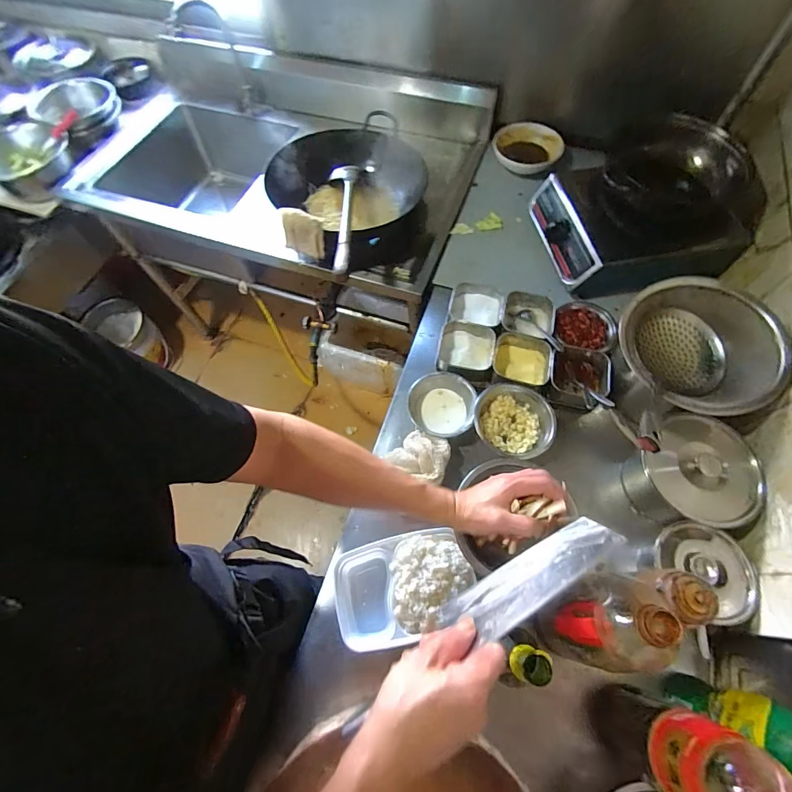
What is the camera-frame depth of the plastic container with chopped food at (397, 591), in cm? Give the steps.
Edges: (335, 611), (473, 569)
Real span across the view ≈ 22.4 cm
Apparent span = √((473 − 335)² + (611 − 569)²) = 144 px
Focal length ≈ 400 px
Depth = focal length × real span ÷ apparent span = 400 × 22.4 ÷ 144 = 62.2 cm
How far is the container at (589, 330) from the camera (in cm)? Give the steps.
Edges: (554, 327), (617, 327)
Real span across the view ≈ 12.7 cm
Apparent span = 617 − 554 = 63 px
Depth = focal length × real span ÷ apparent span = 400 × 12.7 ÷ 63 = 80.6 cm
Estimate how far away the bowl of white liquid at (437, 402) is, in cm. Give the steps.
Edges: (407, 403), (475, 403)
Real span across the view ≈ 13.1 cm
Apparent span = 475 − 407 = 68 px
Depth = focal length × real span ÷ apparent span = 400 × 13.1 ÷ 68 = 77.1 cm
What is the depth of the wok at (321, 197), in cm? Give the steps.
Edges: (264, 185), (428, 185)
Real span across the view ≈ 39.6 cm
Apparent span = 428 − 264 = 164 px
Depth = focal length × real span ÷ apparent span = 400 × 39.6 ÷ 164 = 96.6 cm
